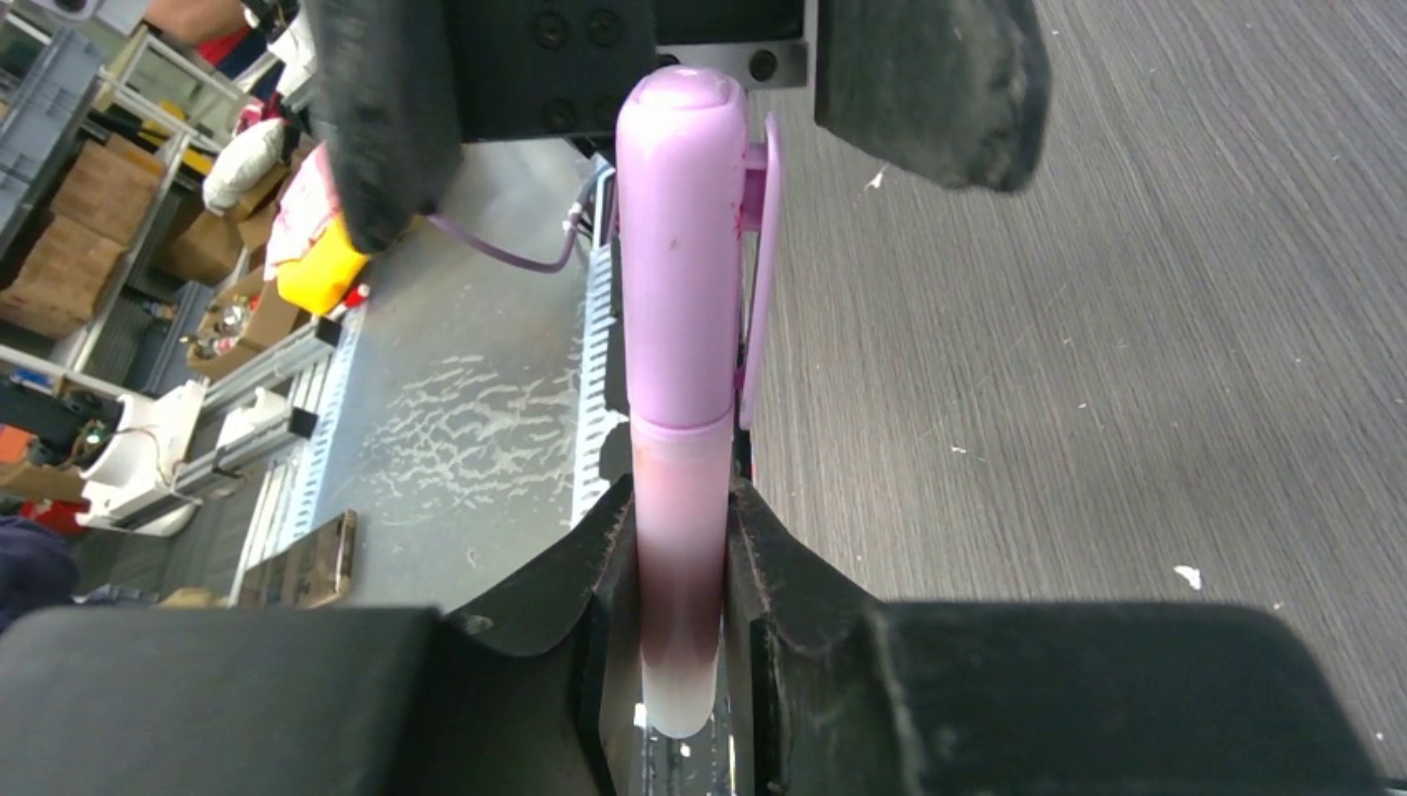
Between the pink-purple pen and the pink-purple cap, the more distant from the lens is the pink-purple pen.
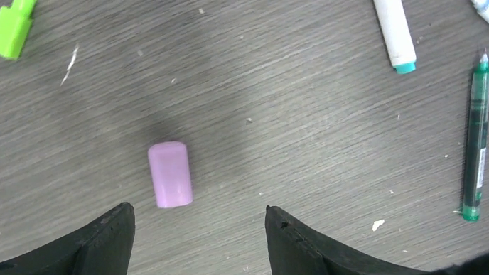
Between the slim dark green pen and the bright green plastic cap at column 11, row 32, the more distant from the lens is the slim dark green pen.
